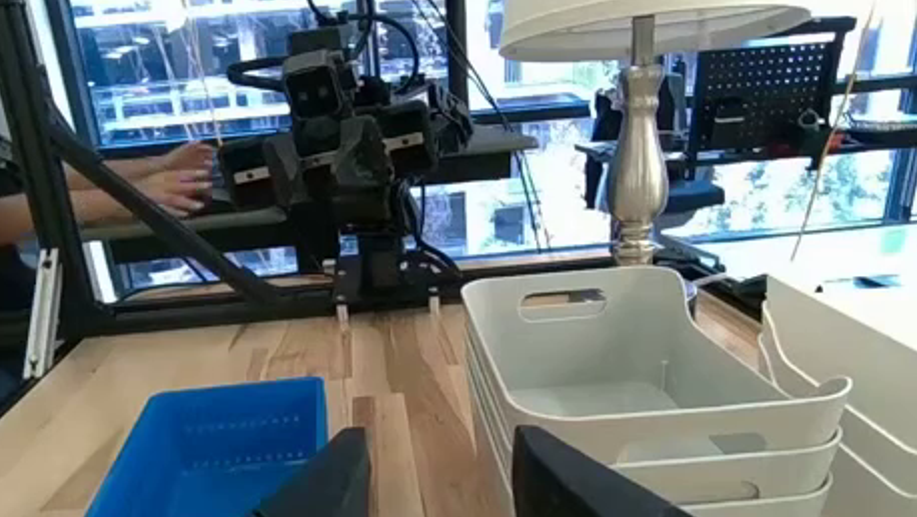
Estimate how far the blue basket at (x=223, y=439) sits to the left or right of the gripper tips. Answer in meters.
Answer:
0.117 m to the left to line up with the blue basket at (x=223, y=439).
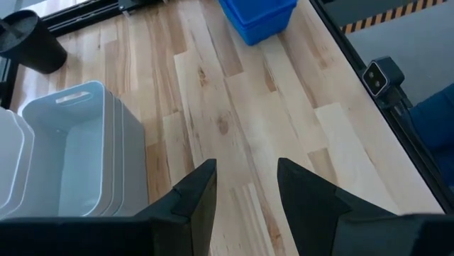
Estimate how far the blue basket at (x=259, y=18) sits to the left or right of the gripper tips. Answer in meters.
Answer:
0.042 m to the right to line up with the blue basket at (x=259, y=18).
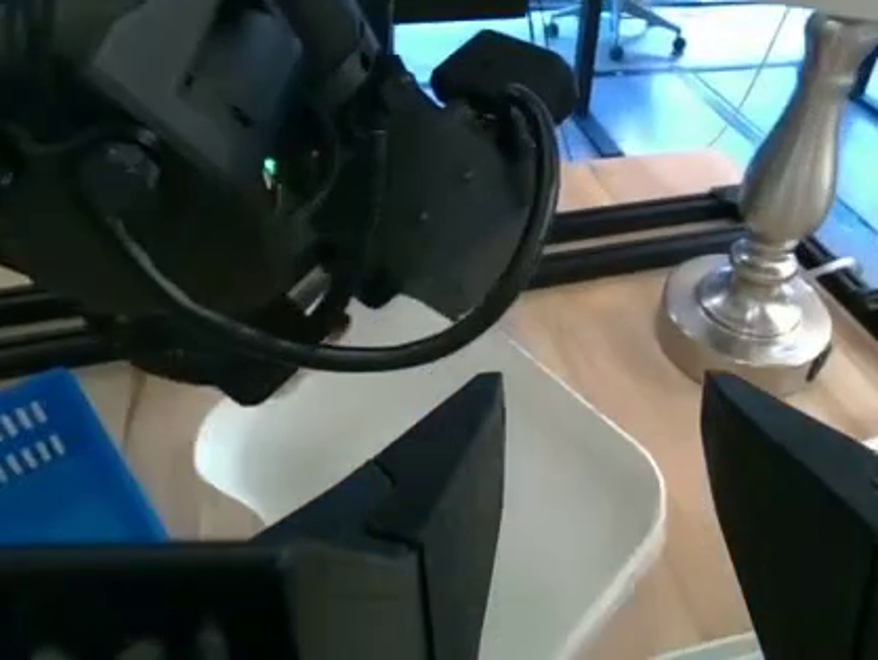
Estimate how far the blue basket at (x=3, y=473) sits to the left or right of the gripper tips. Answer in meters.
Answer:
0.308 m to the left to line up with the blue basket at (x=3, y=473).
